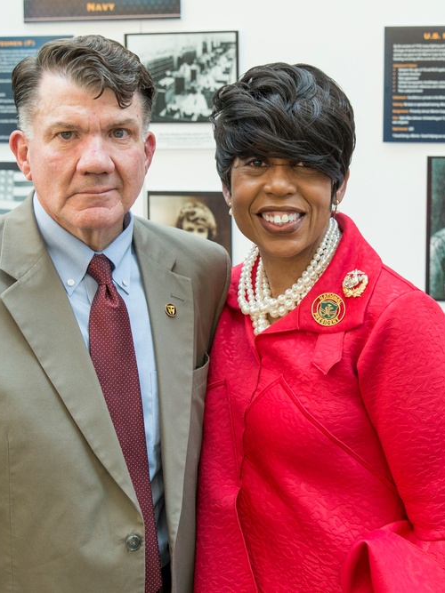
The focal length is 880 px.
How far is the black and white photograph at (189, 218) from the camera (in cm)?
396.1
